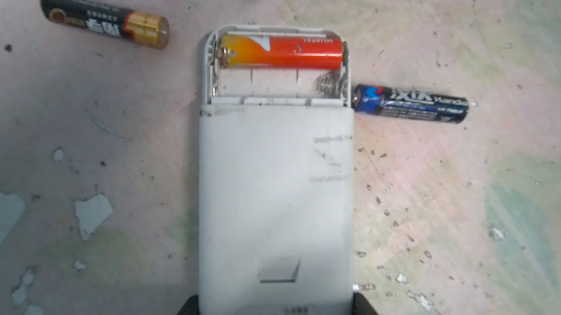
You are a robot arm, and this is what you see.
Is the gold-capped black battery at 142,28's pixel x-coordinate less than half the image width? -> yes
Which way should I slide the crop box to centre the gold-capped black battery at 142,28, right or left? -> left
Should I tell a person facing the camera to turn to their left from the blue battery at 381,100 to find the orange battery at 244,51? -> no
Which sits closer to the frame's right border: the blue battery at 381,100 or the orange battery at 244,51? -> the blue battery
